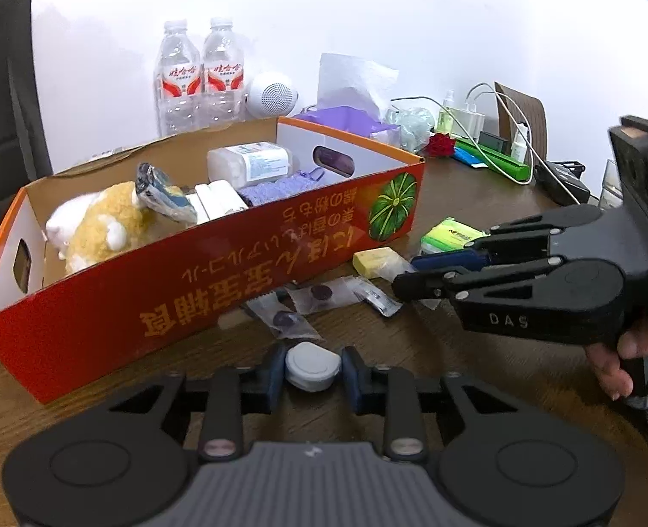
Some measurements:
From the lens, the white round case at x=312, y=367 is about 5.7 inches away.
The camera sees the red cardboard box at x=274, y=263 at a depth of 7.5 inches.
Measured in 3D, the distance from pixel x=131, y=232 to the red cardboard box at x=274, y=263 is 4.2 inches.
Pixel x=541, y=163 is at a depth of 17.8 inches.
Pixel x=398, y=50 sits 21.9 inches from the camera.
